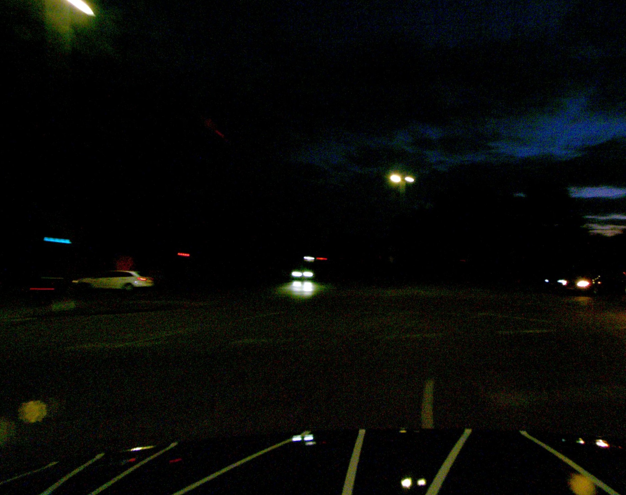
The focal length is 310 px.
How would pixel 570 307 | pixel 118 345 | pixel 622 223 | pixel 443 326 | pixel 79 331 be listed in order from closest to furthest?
pixel 118 345 → pixel 443 326 → pixel 79 331 → pixel 570 307 → pixel 622 223

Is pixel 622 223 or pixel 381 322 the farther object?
pixel 622 223

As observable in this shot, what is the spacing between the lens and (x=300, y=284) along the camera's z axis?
3089 cm

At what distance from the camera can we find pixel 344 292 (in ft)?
70.2

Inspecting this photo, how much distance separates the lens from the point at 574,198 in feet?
111

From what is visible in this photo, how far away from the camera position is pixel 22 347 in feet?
25.0

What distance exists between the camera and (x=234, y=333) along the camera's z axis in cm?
843

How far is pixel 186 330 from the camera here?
9.01m

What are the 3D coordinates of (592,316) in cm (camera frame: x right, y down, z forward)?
(955, 230, 916)

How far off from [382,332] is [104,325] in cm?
814

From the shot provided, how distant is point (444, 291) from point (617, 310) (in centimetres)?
1087

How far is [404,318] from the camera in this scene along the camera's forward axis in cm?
994

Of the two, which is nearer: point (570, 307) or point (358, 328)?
point (358, 328)

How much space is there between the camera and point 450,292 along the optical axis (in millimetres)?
19965

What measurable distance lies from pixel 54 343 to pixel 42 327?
2849mm

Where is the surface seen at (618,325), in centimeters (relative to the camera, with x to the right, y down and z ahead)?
(881, 219, 760)

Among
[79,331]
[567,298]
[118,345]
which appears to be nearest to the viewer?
[118,345]

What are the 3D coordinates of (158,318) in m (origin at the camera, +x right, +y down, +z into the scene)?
(-4.99, 2.39, 11.24)

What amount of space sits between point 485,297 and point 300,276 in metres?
25.2

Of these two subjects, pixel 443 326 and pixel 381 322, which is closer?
pixel 443 326

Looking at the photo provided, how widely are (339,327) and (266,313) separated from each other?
4.07m

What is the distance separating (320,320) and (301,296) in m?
8.46

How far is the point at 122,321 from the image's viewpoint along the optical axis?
10.9 meters
